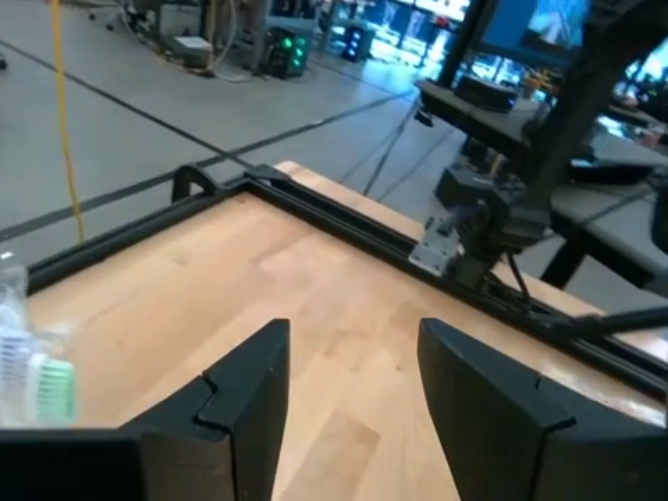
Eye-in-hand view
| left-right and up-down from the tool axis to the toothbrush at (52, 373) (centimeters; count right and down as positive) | (-10.7, 4.3) |
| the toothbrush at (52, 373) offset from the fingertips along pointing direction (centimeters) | 4.5 |
